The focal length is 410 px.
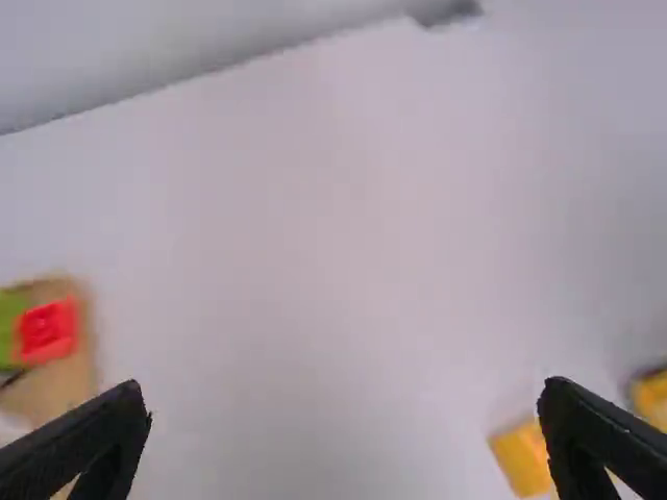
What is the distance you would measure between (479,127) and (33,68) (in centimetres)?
39.9

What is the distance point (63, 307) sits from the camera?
27.6 cm

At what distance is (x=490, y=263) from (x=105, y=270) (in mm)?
290

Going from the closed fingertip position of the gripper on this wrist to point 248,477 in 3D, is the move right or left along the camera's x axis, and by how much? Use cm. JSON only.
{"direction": "left", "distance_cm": 5.8}

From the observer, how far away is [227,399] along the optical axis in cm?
26.5

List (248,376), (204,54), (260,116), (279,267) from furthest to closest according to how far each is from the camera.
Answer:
(204,54) → (260,116) → (279,267) → (248,376)

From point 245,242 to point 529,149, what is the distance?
0.788ft

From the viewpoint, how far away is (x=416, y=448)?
0.245 meters

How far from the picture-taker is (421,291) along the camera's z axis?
286 mm

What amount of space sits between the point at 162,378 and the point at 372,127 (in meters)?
0.256

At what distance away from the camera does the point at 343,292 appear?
0.291 metres

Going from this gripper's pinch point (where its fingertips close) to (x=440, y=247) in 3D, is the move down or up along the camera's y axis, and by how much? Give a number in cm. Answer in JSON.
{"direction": "up", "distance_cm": 3.9}

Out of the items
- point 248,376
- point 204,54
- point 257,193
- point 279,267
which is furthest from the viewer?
point 204,54

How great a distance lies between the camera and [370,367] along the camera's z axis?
0.877 feet

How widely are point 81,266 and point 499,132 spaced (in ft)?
1.163

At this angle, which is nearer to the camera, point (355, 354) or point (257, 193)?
point (355, 354)

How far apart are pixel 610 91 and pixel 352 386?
33.1 cm

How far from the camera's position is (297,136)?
0.354 m

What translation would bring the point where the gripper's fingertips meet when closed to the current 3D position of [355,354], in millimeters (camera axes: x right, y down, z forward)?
(8, 33, 177)

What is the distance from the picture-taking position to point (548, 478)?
23.2cm

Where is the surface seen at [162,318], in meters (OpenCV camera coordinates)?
(-0.130, 0.046, 0.293)

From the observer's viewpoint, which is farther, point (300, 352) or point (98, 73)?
point (98, 73)

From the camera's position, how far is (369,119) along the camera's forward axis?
35.6 cm

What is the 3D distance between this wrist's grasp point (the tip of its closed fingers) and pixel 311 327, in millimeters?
189

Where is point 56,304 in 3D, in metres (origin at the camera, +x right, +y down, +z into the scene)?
(-0.196, 0.035, 0.276)

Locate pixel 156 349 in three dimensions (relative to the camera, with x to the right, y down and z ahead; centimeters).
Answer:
(-13.0, 6.7, 28.3)

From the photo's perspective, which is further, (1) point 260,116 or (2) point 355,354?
(1) point 260,116
